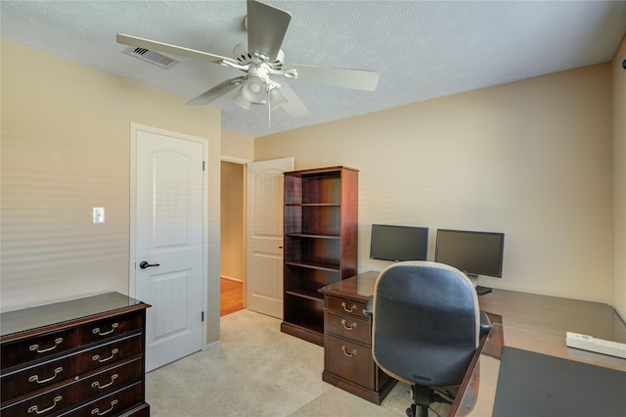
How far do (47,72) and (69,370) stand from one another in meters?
1.92

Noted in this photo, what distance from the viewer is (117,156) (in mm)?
2373

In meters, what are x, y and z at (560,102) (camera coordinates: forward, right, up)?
(2.17, 1.82, 0.78)

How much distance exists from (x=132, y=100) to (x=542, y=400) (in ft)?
10.1

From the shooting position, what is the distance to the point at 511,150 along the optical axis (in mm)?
2350

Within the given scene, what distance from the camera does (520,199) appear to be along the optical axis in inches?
90.5

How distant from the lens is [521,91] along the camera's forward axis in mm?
2311

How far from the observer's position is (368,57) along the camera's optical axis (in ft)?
6.50

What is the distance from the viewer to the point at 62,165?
208 centimetres

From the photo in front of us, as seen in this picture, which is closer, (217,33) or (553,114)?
(217,33)

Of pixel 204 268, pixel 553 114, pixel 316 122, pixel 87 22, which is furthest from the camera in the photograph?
pixel 316 122

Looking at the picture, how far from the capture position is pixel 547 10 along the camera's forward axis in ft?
4.93

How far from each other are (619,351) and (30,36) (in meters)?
3.50

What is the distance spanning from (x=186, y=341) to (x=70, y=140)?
6.42 ft

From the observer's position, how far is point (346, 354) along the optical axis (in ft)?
7.63

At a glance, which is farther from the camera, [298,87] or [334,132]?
[334,132]

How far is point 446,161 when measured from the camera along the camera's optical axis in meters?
2.67

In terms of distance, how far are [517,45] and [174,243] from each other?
3020 mm

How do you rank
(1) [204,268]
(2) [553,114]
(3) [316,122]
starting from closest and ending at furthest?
(2) [553,114]
(1) [204,268]
(3) [316,122]

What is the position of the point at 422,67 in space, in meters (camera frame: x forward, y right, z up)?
(2.12, 0.78, 1.02)

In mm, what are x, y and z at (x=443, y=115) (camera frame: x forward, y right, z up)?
(2688, 1187, 849)

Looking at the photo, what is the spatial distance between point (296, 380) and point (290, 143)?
2.67 meters

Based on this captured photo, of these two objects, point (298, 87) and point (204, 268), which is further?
point (204, 268)
